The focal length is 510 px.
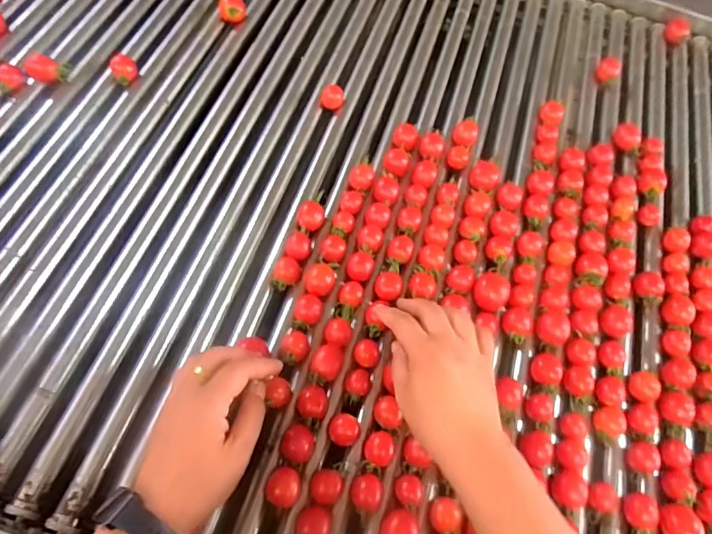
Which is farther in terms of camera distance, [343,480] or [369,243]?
[369,243]

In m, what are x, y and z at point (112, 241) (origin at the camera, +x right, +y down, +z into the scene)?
(-0.229, -0.024, 0.480)

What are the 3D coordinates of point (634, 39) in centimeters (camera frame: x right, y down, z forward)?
(39.3, -32.2, 72.1)

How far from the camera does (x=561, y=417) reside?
451 millimetres

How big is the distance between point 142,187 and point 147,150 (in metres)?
0.05

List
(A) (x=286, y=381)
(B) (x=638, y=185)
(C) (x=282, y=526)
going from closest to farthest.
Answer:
(C) (x=282, y=526) < (A) (x=286, y=381) < (B) (x=638, y=185)

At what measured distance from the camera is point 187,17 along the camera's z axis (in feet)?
2.03

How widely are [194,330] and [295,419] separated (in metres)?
0.12

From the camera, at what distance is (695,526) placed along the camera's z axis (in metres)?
0.41

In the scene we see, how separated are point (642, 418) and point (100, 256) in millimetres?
511

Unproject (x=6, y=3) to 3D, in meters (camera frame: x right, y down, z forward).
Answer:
(-0.387, -0.292, 0.566)

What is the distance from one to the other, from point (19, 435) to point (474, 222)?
43.9cm

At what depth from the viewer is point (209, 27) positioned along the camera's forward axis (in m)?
0.62

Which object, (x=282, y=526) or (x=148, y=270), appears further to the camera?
(x=148, y=270)

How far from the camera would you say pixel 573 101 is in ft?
2.13

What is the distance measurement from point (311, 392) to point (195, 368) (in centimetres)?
10.1

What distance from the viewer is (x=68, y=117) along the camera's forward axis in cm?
53.1

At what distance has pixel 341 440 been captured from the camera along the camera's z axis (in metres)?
0.41

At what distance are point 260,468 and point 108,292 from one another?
0.678ft

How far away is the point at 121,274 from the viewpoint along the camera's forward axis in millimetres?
467

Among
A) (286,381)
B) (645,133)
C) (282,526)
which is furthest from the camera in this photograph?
(645,133)

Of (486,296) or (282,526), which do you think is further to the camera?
(486,296)

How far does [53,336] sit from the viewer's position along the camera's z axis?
1.417 feet
